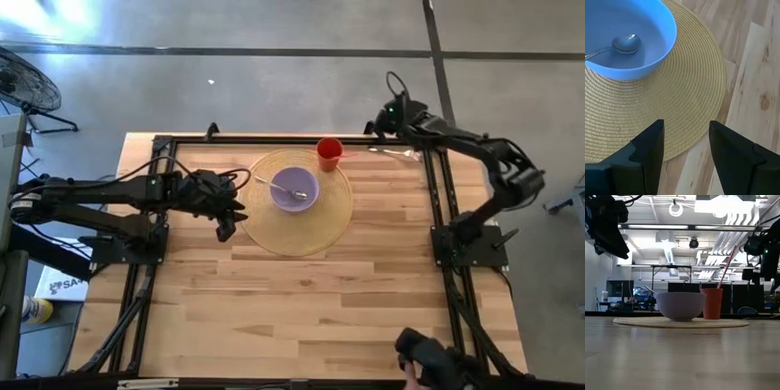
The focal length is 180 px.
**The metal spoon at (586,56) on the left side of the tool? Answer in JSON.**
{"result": true}

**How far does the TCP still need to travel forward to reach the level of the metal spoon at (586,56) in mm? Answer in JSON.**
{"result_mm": 110}

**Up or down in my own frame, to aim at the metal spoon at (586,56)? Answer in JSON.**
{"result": "up"}

